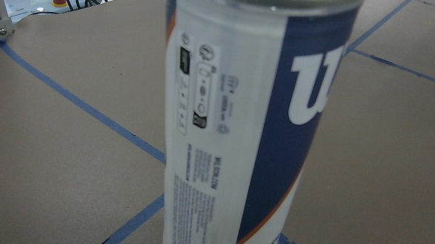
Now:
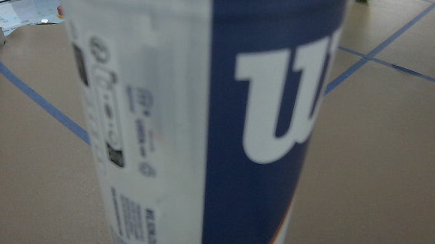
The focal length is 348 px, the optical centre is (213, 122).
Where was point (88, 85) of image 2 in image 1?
[188, 74]
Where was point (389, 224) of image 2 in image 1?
[368, 190]
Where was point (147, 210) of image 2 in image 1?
[216, 158]
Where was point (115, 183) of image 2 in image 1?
[194, 140]
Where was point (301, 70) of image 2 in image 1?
[327, 65]
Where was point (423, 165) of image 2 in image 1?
[396, 142]
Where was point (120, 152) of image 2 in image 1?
[205, 117]
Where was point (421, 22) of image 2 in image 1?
[397, 17]
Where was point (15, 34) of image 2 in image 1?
[21, 23]
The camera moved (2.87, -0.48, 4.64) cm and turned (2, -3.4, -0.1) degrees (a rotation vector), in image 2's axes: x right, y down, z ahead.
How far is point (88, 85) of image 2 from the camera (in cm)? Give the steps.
In image 1: (188, 74)
Lens distortion: small
With the camera's turn undone = (188, 74) rotated by (-2, 3.4, 0.1) degrees = (209, 86)
Shift in x = 209 - 88 = 121 px
Pixels from centre = 209 - 213 = -4 px
Depth = (focal length * move right - pixels from centre * move ahead) / shift = (348 * 2.87 - (-4) * 4.64) / 121 = (998.76 - (-18.56)) / 121 = 1017.32 / 121 = 8.4 cm
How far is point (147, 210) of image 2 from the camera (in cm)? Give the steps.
In image 1: (216, 158)
Lens distortion: small
With the camera's turn undone = (216, 158) rotated by (-2, 3.4, 0.1) degrees = (237, 170)
Shift in x = 237 - 147 = 90 px
Pixels from centre = 237 - 213 = 24 px
Depth = (focal length * move right - pixels from centre * move ahead) / shift = (348 * 2.87 - 24 * 4.64) / 90 = (998.76 - 111.36) / 90 = 887.4 / 90 = 9.9 cm
